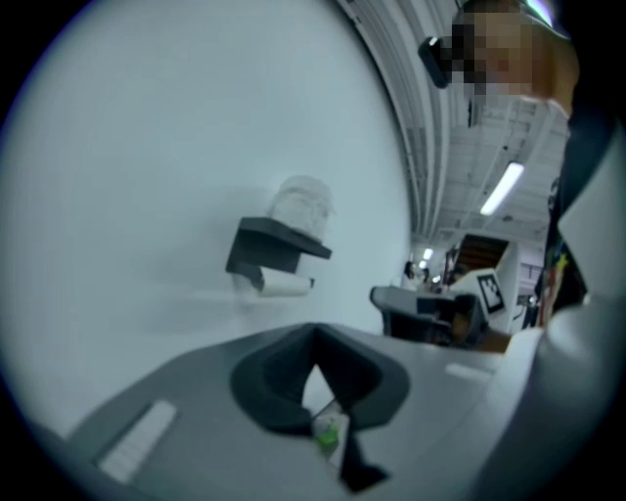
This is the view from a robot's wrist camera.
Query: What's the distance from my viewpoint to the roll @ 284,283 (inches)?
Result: roughly 8.2 inches
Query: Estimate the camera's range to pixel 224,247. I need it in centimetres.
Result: roughly 21.8 centimetres
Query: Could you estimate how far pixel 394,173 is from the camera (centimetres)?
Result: roughly 111.0 centimetres
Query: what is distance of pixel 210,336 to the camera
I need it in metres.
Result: roughly 0.209 metres
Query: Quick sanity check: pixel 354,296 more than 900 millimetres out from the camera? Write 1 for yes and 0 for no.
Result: 0
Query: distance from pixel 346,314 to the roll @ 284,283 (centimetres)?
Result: roughly 56.6 centimetres
